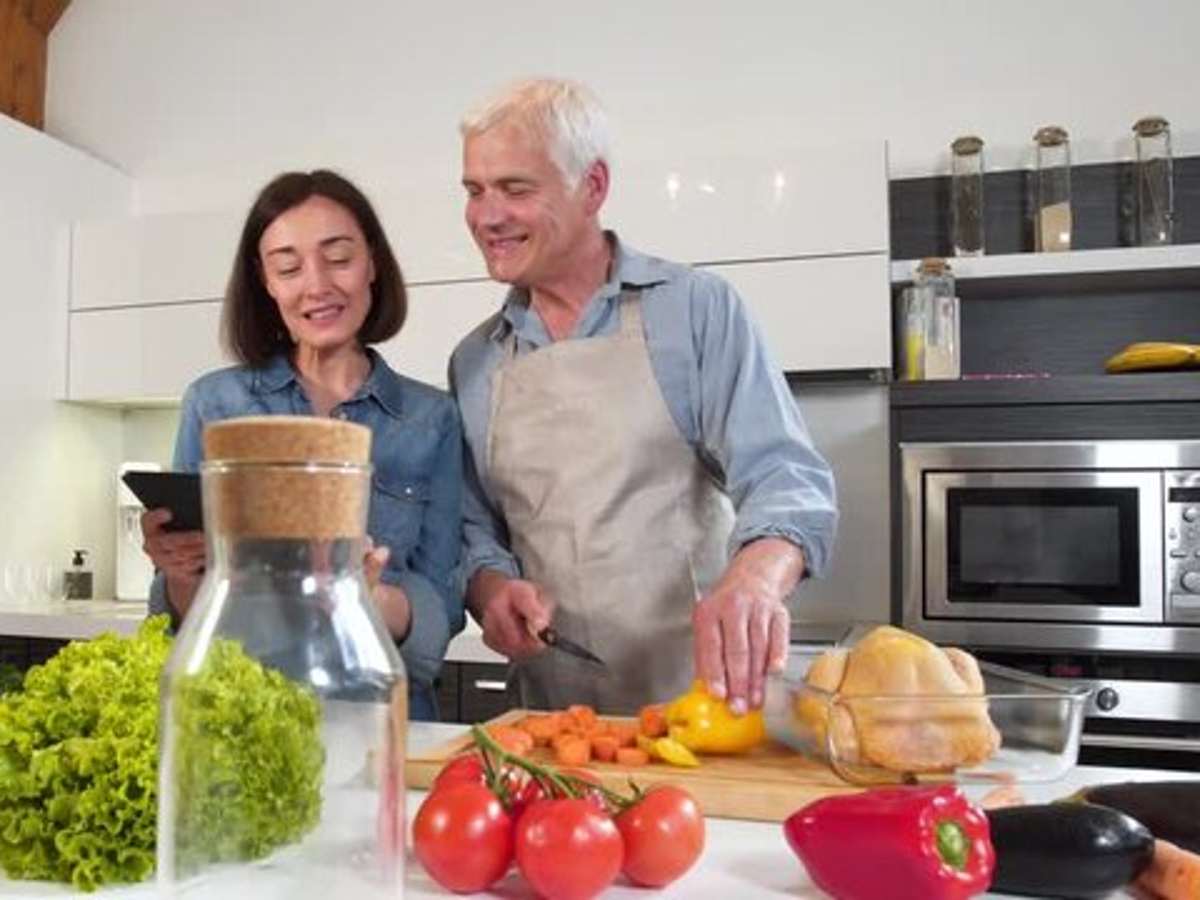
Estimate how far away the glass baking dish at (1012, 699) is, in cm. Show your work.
Edges: (766, 707), (1081, 736)
Actual size ≈ 25.6 cm
Size in the image = √((1081 − 766)² + (736 − 707)²) = 316 px
Focal length ≈ 1250 px
Distance = focal length × actual size / size in the image = 1250 × 25.6 / 316 = 101.3 cm
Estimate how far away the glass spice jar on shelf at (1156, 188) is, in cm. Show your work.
Edges: (1153, 115), (1155, 246)
Actual size ≈ 29.5 cm
Size in the image = √((1155 − 1153)² + (246 − 115)²) = 131 px
Distance = focal length × actual size / size in the image = 1250 × 29.5 / 131 = 281.5 cm
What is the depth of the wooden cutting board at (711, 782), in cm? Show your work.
Edges: (412, 744), (850, 788)
Actual size ≈ 38.1 cm
Size in the image = √((850 − 412)² + (788 − 744)²) = 440 px
Distance = focal length × actual size / size in the image = 1250 × 38.1 / 440 = 108.2 cm
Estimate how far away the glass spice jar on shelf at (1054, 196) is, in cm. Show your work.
Edges: (1049, 125), (1052, 252)
Actual size ≈ 29.1 cm
Size in the image = √((1052 − 1049)² + (252 − 125)²) = 127 px
Distance = focal length × actual size / size in the image = 1250 × 29.1 / 127 = 286.4 cm
